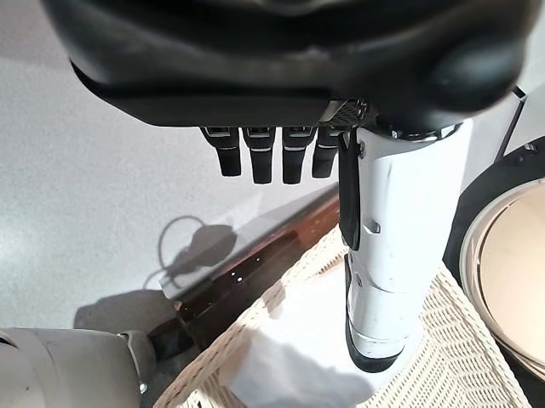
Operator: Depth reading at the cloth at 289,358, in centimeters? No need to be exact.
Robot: 23
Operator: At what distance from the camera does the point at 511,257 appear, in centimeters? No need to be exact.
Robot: 41
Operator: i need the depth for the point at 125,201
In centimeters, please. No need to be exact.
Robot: 57
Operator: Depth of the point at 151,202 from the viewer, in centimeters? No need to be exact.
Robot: 58
